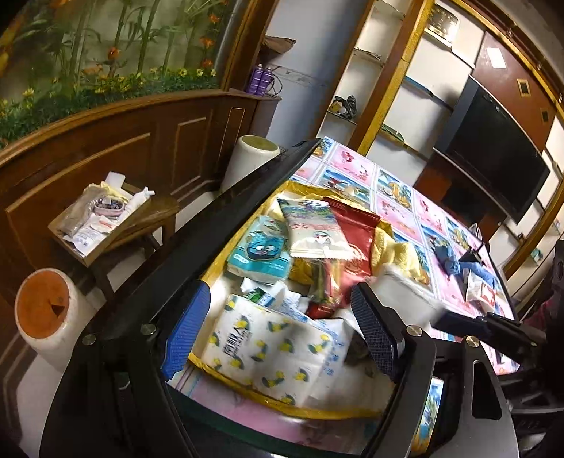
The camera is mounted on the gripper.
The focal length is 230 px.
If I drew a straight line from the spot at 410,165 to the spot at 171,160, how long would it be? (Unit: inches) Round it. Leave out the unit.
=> 64
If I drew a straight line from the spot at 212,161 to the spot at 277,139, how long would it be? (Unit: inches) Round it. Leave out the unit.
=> 25
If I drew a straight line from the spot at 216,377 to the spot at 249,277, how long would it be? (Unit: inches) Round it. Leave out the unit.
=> 4
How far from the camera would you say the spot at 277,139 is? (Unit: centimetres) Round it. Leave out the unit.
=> 175
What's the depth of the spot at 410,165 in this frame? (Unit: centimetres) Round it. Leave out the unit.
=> 149
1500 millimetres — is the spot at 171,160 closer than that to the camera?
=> yes
